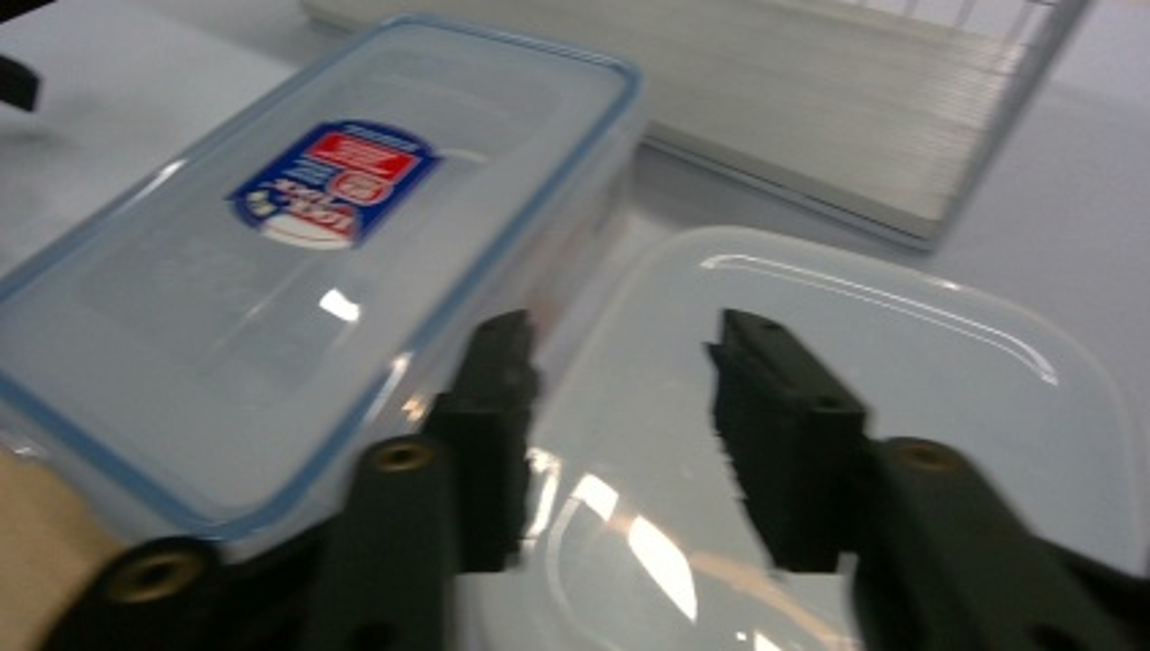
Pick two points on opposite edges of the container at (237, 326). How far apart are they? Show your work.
Real size ≈ 19.8 cm
Opposite edges: (59, 471), (631, 68)
Size in the image = √((631 − 59)² + (471 − 68)²) = 700 px
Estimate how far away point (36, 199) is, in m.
0.293
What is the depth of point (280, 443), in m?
0.131
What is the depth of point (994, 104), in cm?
26.6
